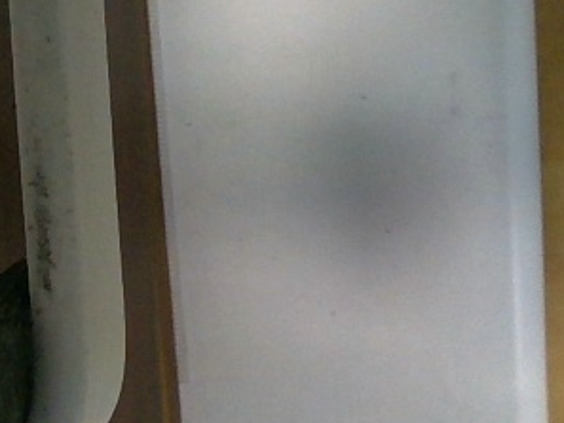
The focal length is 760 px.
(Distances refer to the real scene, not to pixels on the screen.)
The spot at pixel x=25, y=55 to the spot at pixel x=397, y=232, how far?
=> approx. 0.187 m
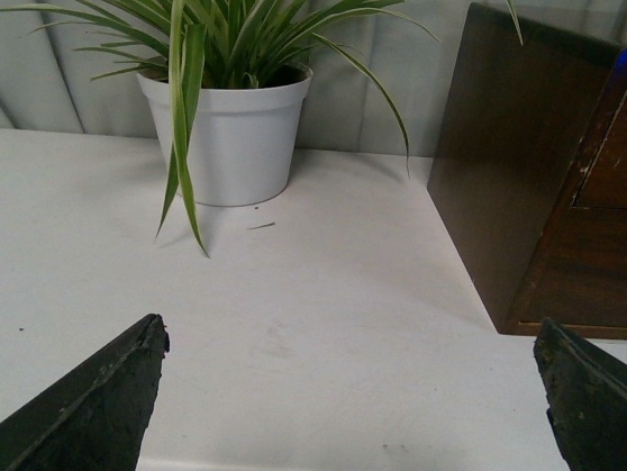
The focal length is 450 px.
The spot at pixel x=266, y=2 to the spot at pixel x=354, y=181, how far?
=> approx. 0.254 m
